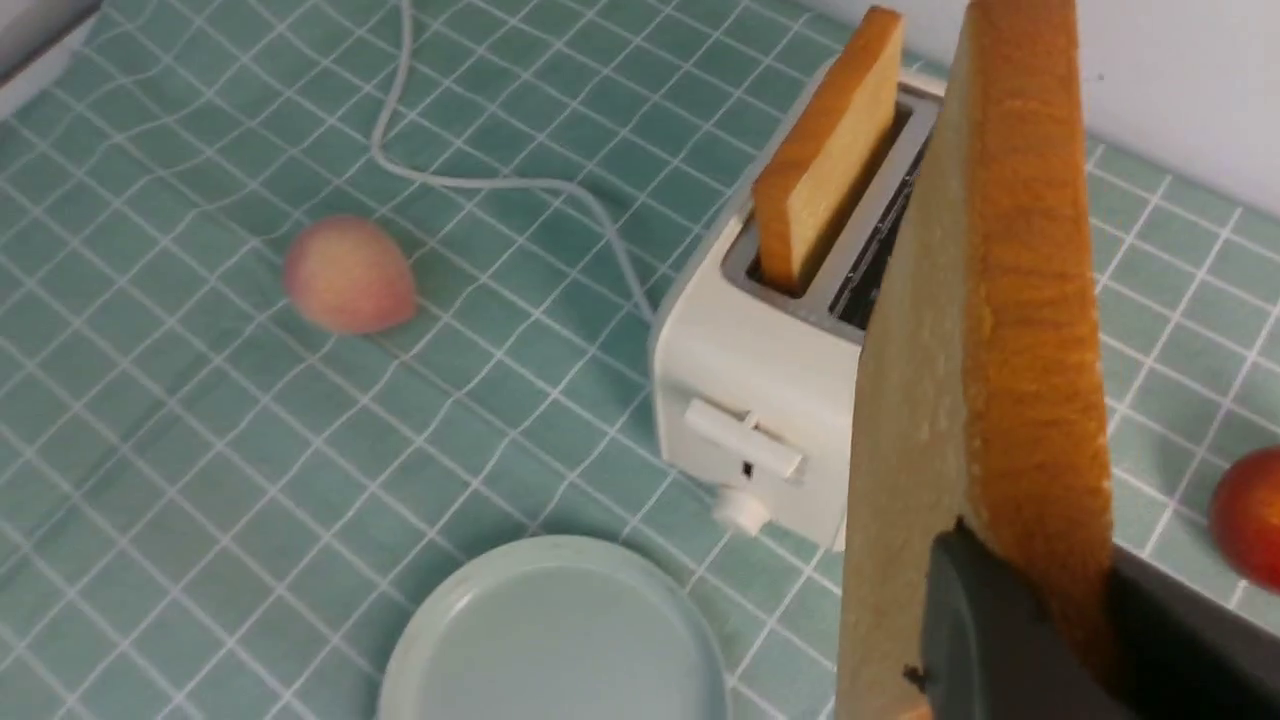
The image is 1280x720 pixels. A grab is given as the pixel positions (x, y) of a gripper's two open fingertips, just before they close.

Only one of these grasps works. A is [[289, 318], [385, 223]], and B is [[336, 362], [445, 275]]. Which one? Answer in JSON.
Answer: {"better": "A", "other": "misses"}

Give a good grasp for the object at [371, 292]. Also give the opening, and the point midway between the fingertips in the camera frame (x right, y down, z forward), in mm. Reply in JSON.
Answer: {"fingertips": [[286, 316], [409, 243]], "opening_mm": 90, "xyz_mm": [-201, -63, 589]}

